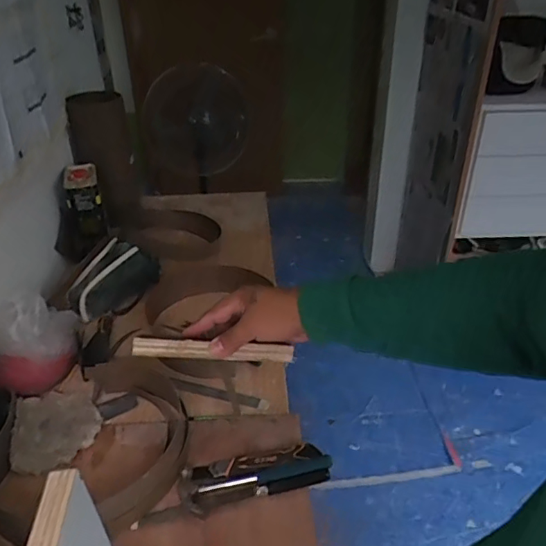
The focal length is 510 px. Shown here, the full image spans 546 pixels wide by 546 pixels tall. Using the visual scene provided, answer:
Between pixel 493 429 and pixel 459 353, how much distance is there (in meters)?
1.422

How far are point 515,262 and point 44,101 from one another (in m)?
1.322

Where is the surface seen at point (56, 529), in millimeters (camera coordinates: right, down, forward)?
(-138, 164, 325)

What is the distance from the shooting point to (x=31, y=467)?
91.7cm

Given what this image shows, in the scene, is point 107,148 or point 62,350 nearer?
point 62,350

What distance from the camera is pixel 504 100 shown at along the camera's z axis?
1.558m

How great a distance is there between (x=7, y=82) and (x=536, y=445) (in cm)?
180.2

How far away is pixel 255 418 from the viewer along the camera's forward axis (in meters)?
1.013

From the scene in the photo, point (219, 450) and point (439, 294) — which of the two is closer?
point (439, 294)

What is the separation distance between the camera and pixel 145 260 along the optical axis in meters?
1.315

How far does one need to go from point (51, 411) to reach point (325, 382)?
100.0cm

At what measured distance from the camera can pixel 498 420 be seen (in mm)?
1695

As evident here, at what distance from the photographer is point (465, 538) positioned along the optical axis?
55.13 inches

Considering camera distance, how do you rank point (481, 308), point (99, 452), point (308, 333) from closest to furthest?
point (481, 308)
point (308, 333)
point (99, 452)

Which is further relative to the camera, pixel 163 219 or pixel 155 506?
pixel 163 219

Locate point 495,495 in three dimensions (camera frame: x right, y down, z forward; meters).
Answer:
(0.658, 0.660, 1.512)

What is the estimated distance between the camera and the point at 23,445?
94.0cm

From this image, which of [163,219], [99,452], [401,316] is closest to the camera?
[401,316]

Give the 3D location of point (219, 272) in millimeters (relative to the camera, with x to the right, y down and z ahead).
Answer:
(-136, -1, 1309)

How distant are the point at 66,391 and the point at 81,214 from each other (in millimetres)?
561

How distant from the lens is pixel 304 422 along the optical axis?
173.7 centimetres

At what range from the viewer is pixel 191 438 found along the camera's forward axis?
98.0 centimetres

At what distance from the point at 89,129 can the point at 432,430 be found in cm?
148.7
